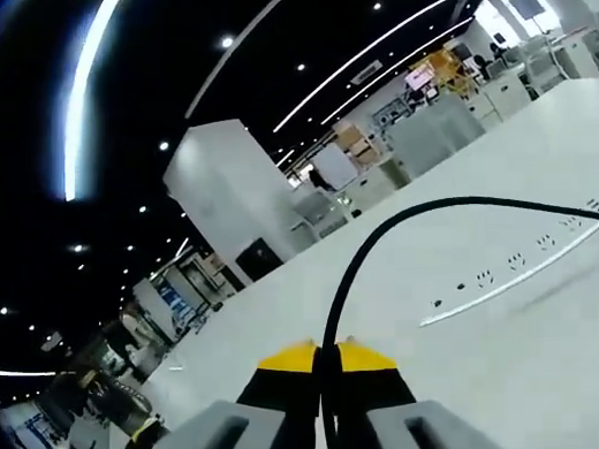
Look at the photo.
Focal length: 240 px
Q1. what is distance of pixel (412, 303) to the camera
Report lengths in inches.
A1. 10.7 in.

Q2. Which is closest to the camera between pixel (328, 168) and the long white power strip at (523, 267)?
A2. The long white power strip at (523, 267).

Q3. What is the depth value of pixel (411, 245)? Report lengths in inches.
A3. 15.8 in.

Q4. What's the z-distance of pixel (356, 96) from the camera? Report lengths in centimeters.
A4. 458.4 cm.

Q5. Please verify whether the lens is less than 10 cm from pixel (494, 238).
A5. Nope.

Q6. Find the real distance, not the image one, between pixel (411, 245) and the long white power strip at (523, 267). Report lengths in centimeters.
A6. 23.9 cm.

